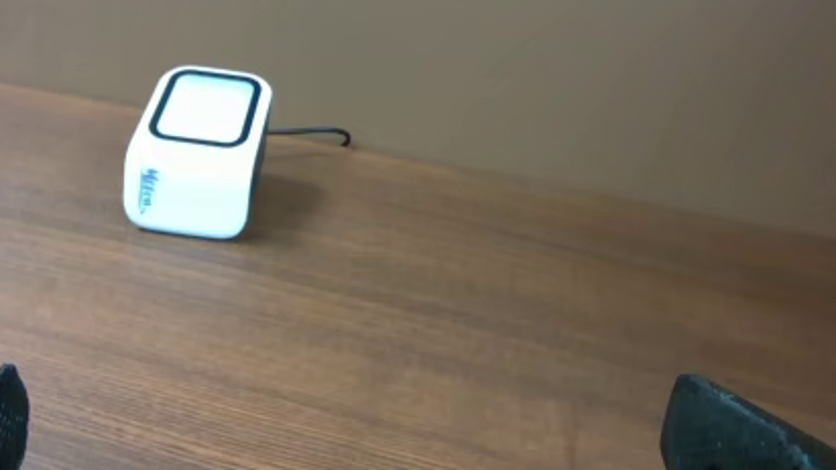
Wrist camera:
How far must I push the gripper forward so the fingertips line up with the scanner? Tell me briefly. Around 351 mm forward.
